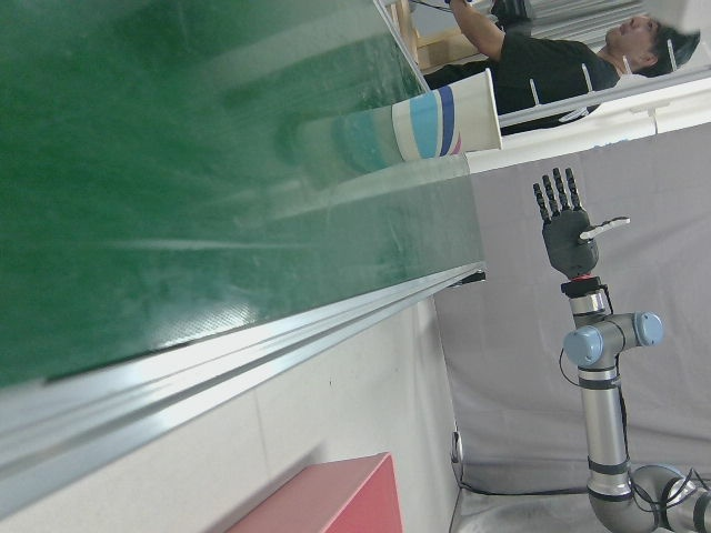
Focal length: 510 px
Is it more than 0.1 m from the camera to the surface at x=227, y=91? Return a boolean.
true
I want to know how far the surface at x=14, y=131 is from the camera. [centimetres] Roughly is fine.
I'd estimate 9 cm.
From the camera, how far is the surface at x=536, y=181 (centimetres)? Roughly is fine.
153 cm.
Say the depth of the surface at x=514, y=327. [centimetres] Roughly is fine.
Estimated at 156 cm.
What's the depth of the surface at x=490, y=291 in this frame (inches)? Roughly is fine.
It's roughly 62 in from the lens.
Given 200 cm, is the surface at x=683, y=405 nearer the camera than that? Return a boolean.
true
